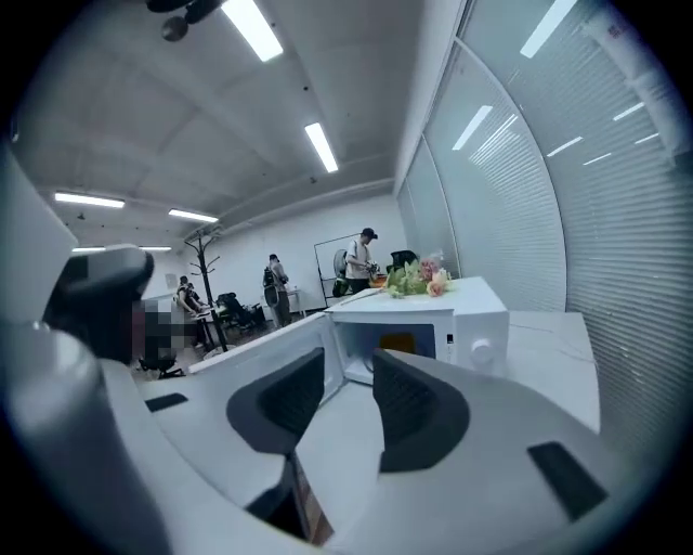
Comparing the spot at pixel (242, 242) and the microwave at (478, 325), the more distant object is the spot at pixel (242, 242).
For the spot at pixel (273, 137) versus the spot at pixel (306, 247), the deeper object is the spot at pixel (306, 247).
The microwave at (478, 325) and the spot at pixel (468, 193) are 1.5 m apart.
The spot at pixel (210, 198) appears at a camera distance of 4.0 m.
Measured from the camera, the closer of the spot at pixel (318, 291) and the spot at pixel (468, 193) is the spot at pixel (468, 193).
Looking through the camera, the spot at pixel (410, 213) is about 3.1 m away.
